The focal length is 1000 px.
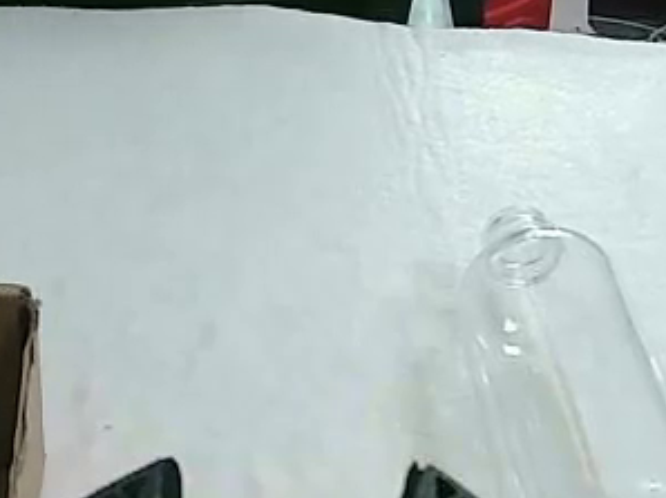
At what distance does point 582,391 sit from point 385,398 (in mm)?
55

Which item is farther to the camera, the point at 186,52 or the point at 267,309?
the point at 186,52

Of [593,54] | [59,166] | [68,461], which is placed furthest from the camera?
[593,54]

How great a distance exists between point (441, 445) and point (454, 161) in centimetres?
13.6

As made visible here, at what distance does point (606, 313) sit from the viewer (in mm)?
309

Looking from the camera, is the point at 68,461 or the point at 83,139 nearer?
the point at 68,461

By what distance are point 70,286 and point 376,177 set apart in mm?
118

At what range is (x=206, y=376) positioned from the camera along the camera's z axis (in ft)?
0.874

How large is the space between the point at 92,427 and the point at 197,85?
177 mm

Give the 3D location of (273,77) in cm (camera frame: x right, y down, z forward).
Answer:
(-2.3, -6.7, 40.0)

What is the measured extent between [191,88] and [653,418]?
0.207 meters

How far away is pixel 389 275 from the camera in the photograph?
1.022ft

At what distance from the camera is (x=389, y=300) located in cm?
30.2

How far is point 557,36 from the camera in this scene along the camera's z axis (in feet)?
1.493

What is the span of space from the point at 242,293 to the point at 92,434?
69mm

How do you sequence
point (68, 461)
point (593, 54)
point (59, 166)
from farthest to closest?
1. point (593, 54)
2. point (59, 166)
3. point (68, 461)

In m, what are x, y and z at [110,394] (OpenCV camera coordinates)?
(-0.058, 0.038, 0.257)

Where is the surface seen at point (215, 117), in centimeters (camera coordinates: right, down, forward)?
(-4.3, -4.8, 37.2)

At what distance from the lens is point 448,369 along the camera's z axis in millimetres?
281

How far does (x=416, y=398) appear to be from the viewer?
27.1cm

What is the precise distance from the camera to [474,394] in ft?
0.903

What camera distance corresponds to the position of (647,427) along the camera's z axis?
0.897ft

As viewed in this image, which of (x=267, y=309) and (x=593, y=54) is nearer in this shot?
(x=267, y=309)
